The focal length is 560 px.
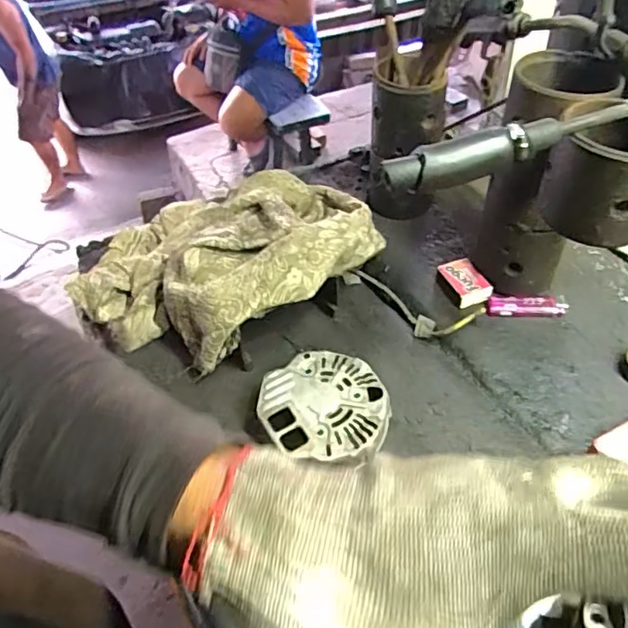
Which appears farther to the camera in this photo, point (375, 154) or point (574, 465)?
point (375, 154)

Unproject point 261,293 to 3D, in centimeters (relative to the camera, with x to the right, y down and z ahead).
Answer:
(-4.4, -1.9, 48.2)

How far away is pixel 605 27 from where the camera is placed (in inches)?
16.42

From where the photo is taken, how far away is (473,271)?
58.5cm

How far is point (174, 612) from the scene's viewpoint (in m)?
1.227

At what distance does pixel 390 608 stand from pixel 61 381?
6.22 inches

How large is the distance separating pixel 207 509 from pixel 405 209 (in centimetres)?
53.9

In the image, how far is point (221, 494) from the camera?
200mm

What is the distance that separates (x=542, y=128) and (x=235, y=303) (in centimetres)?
28.3

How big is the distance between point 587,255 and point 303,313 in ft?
1.080

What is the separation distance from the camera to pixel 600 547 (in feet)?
0.539

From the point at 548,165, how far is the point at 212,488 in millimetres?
347

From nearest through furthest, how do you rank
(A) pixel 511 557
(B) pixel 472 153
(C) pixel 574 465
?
(A) pixel 511 557 → (C) pixel 574 465 → (B) pixel 472 153

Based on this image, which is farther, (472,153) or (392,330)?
(392,330)

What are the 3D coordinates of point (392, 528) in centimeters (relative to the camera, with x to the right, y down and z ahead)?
(2.5, 6.7, 18.0)

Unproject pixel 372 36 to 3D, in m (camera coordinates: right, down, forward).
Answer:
(0.284, -1.362, 2.586)

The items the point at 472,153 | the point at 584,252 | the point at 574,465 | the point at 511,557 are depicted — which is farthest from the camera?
the point at 584,252

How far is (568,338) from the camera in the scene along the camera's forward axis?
1.773 feet

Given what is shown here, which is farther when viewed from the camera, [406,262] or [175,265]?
[406,262]

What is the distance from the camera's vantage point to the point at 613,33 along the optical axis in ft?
1.371

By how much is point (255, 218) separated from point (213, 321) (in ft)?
0.393

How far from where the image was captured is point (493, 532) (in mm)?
174

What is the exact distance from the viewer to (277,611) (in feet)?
0.585
